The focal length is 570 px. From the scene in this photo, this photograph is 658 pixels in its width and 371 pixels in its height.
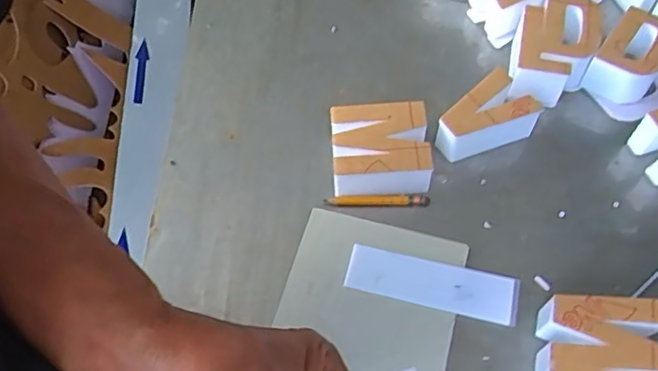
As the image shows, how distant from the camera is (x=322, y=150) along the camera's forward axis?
53.9 cm

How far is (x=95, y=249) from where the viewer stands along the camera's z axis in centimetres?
27.6

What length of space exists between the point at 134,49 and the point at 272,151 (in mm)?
1156

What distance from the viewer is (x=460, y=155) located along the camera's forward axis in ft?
1.707

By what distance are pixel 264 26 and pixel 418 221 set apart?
28.1 cm

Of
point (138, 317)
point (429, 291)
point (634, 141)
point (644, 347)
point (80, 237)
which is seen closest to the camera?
point (138, 317)

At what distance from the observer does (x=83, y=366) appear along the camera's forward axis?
255 millimetres

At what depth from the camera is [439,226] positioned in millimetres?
495

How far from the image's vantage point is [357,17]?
0.624 metres

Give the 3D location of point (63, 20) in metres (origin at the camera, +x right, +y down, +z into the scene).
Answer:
(-0.661, -0.412, 1.434)

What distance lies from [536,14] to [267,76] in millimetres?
275

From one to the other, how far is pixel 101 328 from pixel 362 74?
1.338 feet

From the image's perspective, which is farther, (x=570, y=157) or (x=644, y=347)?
(x=570, y=157)

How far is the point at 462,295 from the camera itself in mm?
460

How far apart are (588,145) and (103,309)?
18.65 inches

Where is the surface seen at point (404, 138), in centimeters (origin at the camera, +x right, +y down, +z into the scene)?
(6.5, -4.1, 49.5)

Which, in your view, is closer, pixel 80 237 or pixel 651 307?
pixel 80 237

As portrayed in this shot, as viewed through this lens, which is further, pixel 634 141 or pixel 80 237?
pixel 634 141

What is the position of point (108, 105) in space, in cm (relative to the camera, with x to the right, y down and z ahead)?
(-57.2, -20.7, 149.2)

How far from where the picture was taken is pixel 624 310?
1.347 feet

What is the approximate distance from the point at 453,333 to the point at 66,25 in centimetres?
134.7

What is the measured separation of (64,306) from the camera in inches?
10.17

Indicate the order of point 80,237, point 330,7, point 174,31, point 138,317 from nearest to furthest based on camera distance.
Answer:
1. point 138,317
2. point 80,237
3. point 330,7
4. point 174,31
